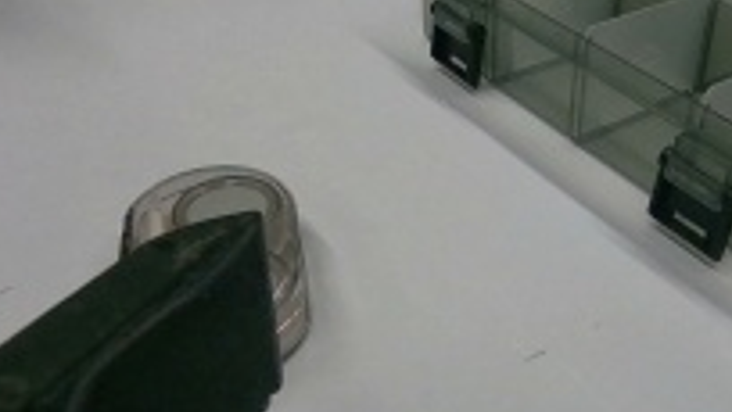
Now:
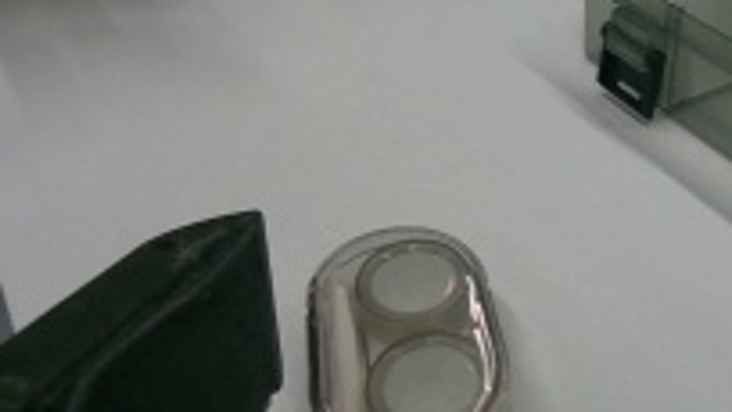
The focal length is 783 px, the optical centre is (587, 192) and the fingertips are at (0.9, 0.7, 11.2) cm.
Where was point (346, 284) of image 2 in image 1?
[163, 212]
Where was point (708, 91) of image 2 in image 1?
[533, 65]
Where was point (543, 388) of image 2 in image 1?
[345, 301]
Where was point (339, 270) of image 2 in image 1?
[157, 202]
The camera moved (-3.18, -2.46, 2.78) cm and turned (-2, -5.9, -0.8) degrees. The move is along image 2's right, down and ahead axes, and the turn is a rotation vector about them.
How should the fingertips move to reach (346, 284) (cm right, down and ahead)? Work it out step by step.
Same point in image 1: (163, 212)
Lens distortion: small
Corrected for the turn = (163, 212) rotated by (2, 5.9, 0.8) degrees = (262, 179)
Shift in y = 179 - 284 = -105 px
Pixels from centre = 179 - 192 = -13 px
Depth = (focal length · move down - pixels from centre · move ahead) / shift = (783 · (-2.46) - (-13) · 2.78) / (-105) = (-1926.18 - (-36.14)) / (-105) = -1890.04 / (-105) = 18.0 cm
Right of the camera = (x - centre x) · depth / focal length = (346 - 587) · 18.0 / 783 = -5.5 cm
Down from the camera = (y - centre y) · depth / focal length = (284 - 192) · 18.0 / 783 = 2.1 cm
Offset = (right, down, depth) - fingertips = (-5.5, 2.1, 18.0) - (0.9, 0.7, 11.2) = (-6.4, 1.4, 6.8) cm
Between the fingers? no
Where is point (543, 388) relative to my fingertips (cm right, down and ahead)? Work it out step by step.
Same point in image 1: (345, 301)
Lens distortion: small
Corrected for the turn = (345, 301) rotated by (2, 5.9, 0.8) degrees = (430, 268)
Shift in y = 268 - 388 = -120 px
Pixels from centre = 268 - 192 = 76 px
Depth = (focal length · move down - pixels from centre · move ahead) / shift = (783 · (-2.46) - 76 · 2.78) / (-120) = (-1926.18 - 211.28) / (-120) = -2137.46 / (-120) = 17.8 cm
Right of the camera = (x - centre x) · depth / focal length = (543 - 587) · 17.8 / 783 = -1.0 cm
Down from the camera = (y - centre y) · depth / focal length = (388 - 192) · 17.8 / 783 = 4.5 cm
Offset = (right, down, depth) - fingertips = (-1.0, 4.5, 17.8) - (0.9, 0.7, 11.2) = (-1.9, 3.8, 6.6) cm
Between the fingers? no
